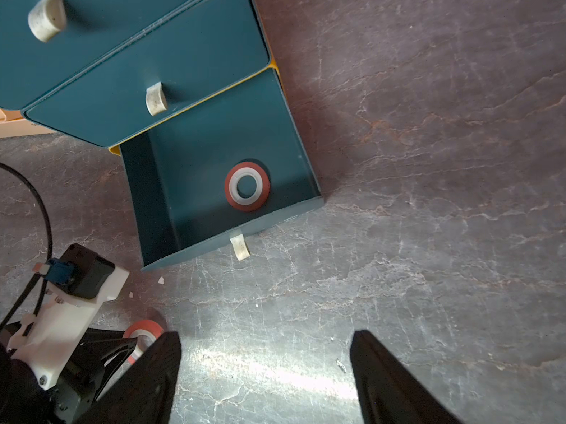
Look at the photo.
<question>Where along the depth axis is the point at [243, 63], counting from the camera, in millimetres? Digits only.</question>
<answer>193</answer>
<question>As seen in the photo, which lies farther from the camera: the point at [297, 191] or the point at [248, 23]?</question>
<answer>point at [297, 191]</answer>
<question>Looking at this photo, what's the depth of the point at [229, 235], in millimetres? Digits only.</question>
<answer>220</answer>
